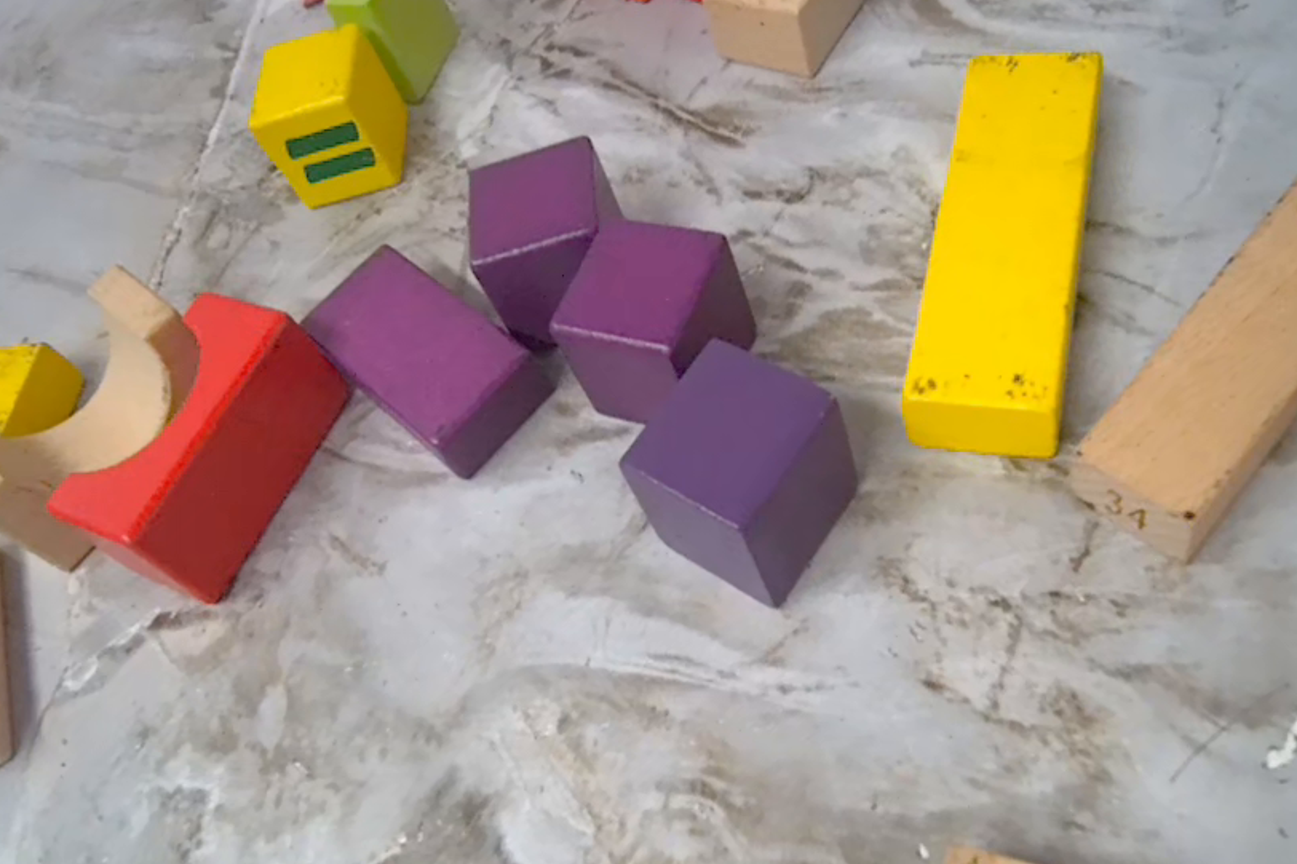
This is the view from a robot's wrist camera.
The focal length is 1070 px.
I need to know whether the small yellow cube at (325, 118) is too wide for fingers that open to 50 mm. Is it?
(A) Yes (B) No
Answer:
B
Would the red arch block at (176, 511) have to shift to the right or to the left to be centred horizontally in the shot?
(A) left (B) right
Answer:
B
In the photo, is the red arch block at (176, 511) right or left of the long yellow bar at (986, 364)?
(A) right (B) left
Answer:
B
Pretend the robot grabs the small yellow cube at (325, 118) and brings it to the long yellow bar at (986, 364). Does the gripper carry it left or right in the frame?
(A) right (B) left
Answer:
A
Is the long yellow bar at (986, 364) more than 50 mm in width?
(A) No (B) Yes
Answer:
A
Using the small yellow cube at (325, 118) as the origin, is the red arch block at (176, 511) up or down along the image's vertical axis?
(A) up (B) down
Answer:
B
